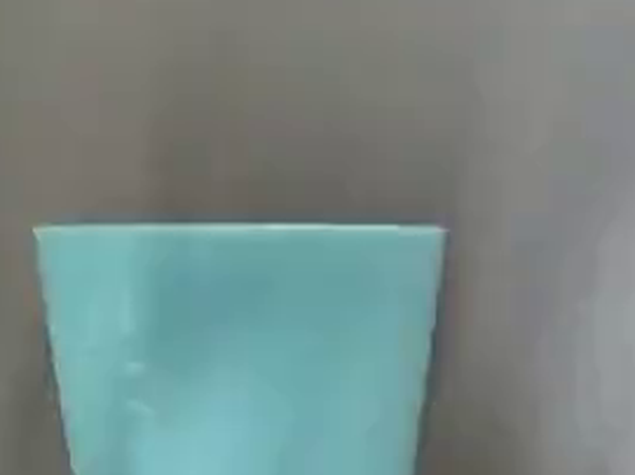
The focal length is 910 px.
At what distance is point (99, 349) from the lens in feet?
0.49

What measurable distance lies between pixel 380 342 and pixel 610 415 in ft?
0.25

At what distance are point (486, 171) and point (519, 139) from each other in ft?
0.03

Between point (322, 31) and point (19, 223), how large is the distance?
3.23 inches

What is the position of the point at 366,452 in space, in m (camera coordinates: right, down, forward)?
(0.008, 0.036, 0.149)

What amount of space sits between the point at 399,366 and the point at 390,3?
9.4 cm

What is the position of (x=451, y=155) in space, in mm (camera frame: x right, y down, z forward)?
(30, -18, 205)

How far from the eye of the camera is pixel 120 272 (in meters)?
0.14

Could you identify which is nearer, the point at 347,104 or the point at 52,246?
the point at 52,246

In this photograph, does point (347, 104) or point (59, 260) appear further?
point (347, 104)

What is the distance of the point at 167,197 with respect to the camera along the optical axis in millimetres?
210

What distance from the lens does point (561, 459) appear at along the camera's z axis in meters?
0.20

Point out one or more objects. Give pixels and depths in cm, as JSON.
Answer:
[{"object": "green IKEA cup", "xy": [240, 452], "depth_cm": 14.3}]

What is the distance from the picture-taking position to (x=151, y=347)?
5.65 inches

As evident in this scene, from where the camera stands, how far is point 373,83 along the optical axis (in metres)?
0.21

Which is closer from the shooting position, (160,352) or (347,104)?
(160,352)

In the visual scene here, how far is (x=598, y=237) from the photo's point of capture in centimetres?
20.1

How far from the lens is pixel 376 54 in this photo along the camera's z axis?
20.9cm
